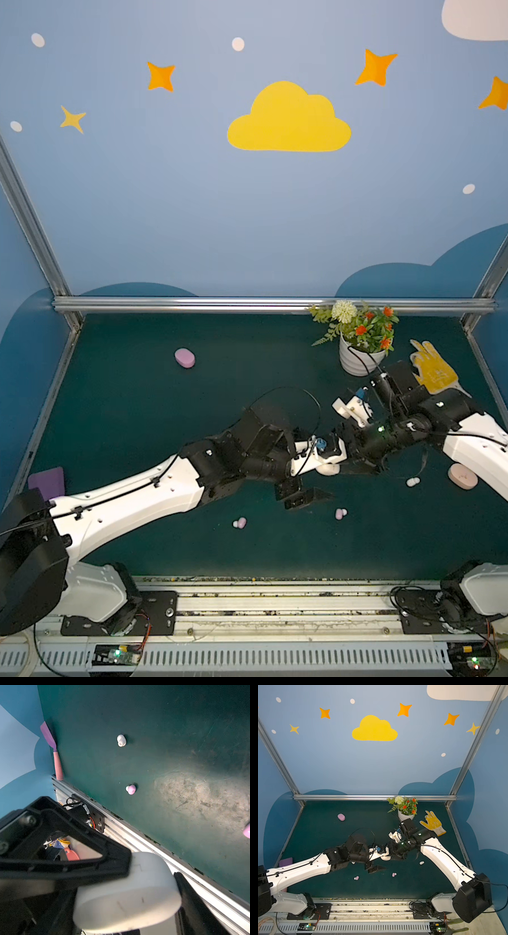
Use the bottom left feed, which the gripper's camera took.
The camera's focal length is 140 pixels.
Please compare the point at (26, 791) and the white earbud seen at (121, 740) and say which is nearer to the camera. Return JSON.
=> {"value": "white earbud seen at (121, 740)"}
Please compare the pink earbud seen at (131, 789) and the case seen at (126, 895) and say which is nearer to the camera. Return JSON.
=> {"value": "case"}
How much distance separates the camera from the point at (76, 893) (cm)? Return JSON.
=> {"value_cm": 8.3}
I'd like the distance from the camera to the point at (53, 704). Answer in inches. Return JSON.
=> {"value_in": 17.4}
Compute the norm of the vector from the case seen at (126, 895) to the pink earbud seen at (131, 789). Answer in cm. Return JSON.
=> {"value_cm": 25.0}
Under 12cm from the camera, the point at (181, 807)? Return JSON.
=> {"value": false}
